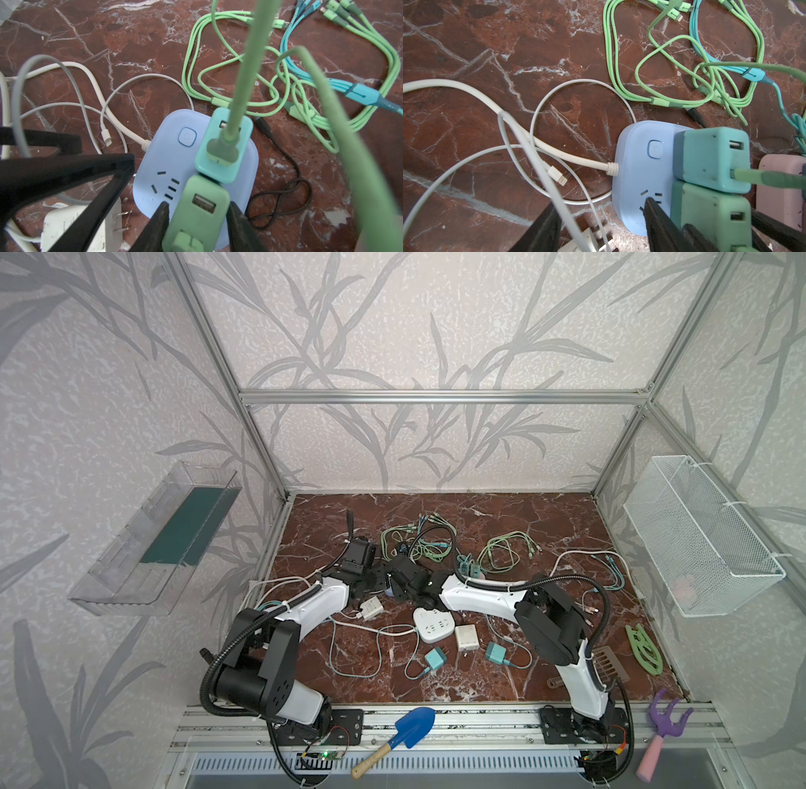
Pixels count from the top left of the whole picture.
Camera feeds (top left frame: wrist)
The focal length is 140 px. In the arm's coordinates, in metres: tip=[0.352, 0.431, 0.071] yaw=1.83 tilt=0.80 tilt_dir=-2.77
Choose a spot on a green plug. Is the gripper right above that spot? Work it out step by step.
Green plug: pixel (200, 209)
Spot straight below the gripper: (194, 207)
Error right in the image ≈ 0.006 m
Error up in the image ≈ 0.003 m
Image right, in the arm's axes = (cos(yaw), sin(yaw)) = (cos(1.83), sin(1.83)) = (-0.256, 0.967)
Image up, in the arm's axes = (-sin(yaw), cos(yaw)) = (-0.967, -0.256)
Move = error right × image right + error up × image up = 0.006 × (-0.256, 0.967) + 0.003 × (-0.967, -0.256) = (-0.004, 0.005) m
New position = tip + move = (0.352, 0.431) + (-0.004, 0.005) = (0.348, 0.436) m
Length of the move = √((-0.004)² + 0.005²) = 0.006 m
Lined up (within 0.02 m)? 0.006 < 0.02, so yes
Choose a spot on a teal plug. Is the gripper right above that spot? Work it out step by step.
Teal plug: pixel (224, 152)
Spot straight below the gripper: (194, 207)
Error right in the image ≈ 0.019 m
Error up in the image ≈ 0.029 m
Image right, in the arm's axes = (cos(yaw), sin(yaw)) = (cos(1.83), sin(1.83)) = (-0.256, 0.967)
Image up, in the arm's axes = (-sin(yaw), cos(yaw)) = (-0.967, -0.256)
Move = error right × image right + error up × image up = 0.019 × (-0.256, 0.967) + 0.029 × (-0.967, -0.256) = (-0.033, 0.011) m
New position = tip + move = (0.352, 0.431) + (-0.033, 0.011) = (0.319, 0.442) m
Length of the move = √((-0.033)² + 0.011²) = 0.035 m
Lined up (within 0.02 m)? 0.035 ≥ 0.02, so no
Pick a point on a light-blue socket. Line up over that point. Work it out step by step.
Light-blue socket: pixel (166, 166)
Spot straight below the gripper: (194, 207)
Error right in the image ≈ -0.029 m
Error up in the image ≈ 0.027 m
Image right, in the arm's axes = (cos(yaw), sin(yaw)) = (cos(1.83), sin(1.83)) = (-0.256, 0.967)
Image up, in the arm's axes = (-sin(yaw), cos(yaw)) = (-0.967, -0.256)
Move = error right × image right + error up × image up = -0.029 × (-0.256, 0.967) + 0.027 × (-0.967, -0.256) = (-0.019, -0.035) m
New position = tip + move = (0.352, 0.431) + (-0.019, -0.035) = (0.333, 0.396) m
Length of the move = √((-0.019)² + (-0.035)²) = 0.040 m
Lined up before the move (within 0.02 m)? 0.040 ≥ 0.02, so no
